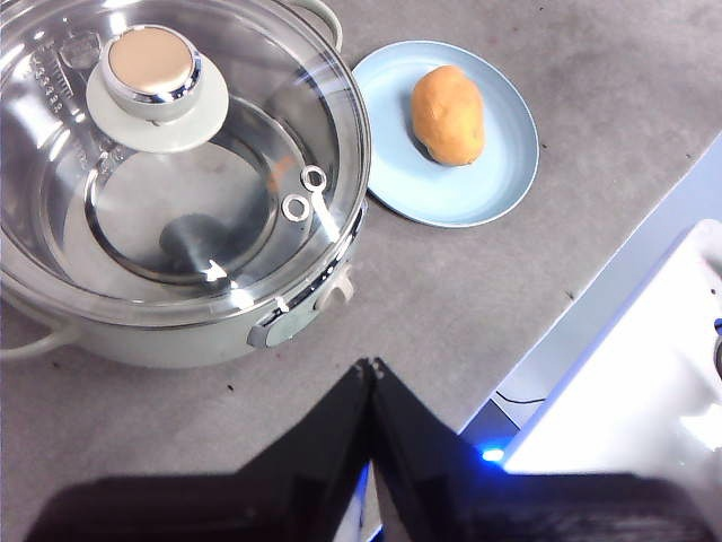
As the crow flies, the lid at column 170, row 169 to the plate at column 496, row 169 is 30.3cm.
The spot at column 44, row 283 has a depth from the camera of 26.6cm.
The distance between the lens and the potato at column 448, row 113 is 45.4cm.
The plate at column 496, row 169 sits 51.0cm from the camera.
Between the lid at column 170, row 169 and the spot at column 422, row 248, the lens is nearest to the lid at column 170, row 169.
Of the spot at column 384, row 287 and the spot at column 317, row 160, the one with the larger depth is the spot at column 384, row 287.
